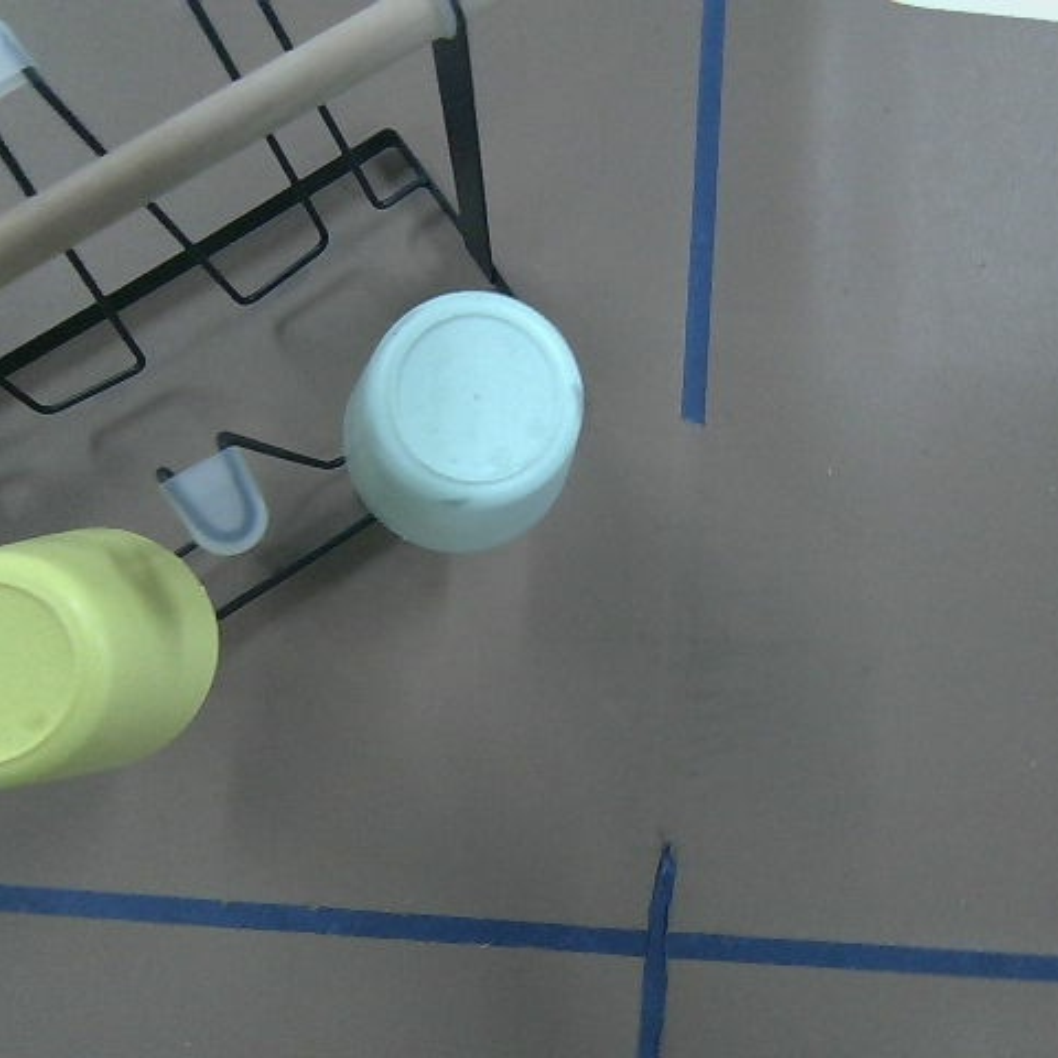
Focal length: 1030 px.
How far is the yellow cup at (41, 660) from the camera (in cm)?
25.6
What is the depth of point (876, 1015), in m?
0.397
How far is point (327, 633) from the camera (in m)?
0.407
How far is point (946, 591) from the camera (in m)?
0.419
